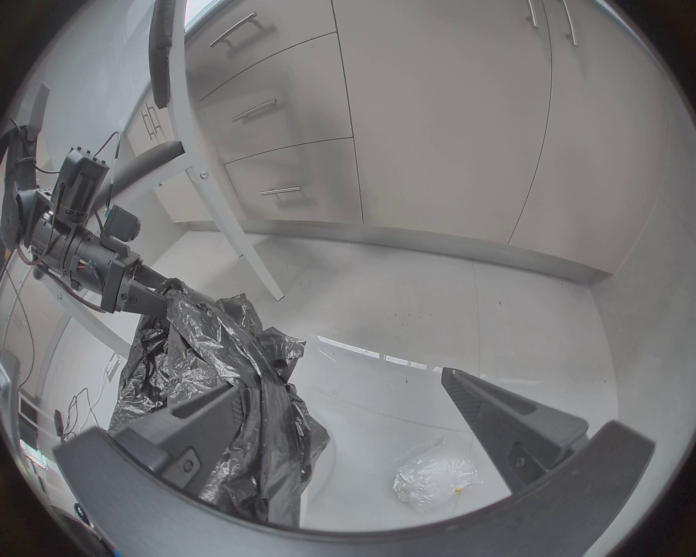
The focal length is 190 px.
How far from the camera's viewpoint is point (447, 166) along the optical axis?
0.314m

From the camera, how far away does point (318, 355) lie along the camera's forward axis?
0.385m

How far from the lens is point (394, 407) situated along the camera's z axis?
0.967 feet

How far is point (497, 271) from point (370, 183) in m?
0.437

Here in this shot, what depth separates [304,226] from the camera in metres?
0.661

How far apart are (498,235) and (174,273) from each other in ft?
4.121

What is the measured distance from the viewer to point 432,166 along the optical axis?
1.071ft

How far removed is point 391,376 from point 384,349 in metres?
0.059

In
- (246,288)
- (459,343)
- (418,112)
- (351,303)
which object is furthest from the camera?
(246,288)

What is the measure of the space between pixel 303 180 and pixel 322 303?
32.8 cm

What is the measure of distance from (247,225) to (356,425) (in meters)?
0.837

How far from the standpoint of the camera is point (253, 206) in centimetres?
58.6

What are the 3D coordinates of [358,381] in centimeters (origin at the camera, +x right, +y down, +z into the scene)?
(2.2, 20.0, 33.8)

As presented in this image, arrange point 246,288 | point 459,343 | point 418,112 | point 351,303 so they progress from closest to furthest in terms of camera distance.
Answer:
point 418,112 → point 459,343 → point 351,303 → point 246,288

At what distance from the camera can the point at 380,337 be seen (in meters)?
0.395

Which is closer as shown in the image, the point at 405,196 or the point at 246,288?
the point at 405,196

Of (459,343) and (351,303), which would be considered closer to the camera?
(459,343)

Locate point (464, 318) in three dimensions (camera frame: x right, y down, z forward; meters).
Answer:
(0.272, 0.093, 0.388)

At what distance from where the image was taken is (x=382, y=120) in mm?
291

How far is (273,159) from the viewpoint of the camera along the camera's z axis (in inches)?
16.84

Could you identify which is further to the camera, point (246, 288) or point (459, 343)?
point (246, 288)

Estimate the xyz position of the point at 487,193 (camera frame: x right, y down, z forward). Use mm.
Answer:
(291, -177, 315)

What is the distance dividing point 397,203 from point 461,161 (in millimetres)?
168
